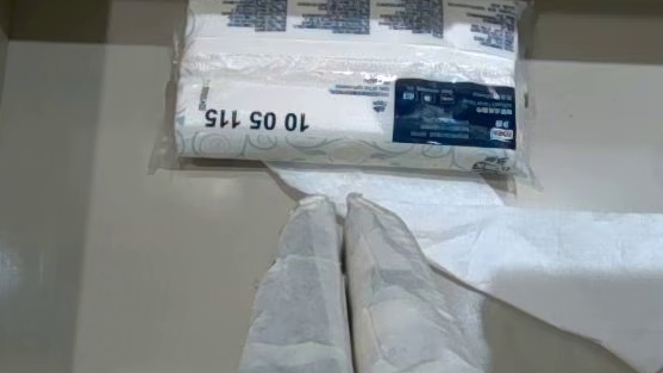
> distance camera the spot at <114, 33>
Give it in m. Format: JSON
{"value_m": 0.477}
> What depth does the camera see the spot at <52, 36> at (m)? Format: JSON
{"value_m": 0.474}
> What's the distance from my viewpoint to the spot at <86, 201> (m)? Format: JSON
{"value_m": 0.448}
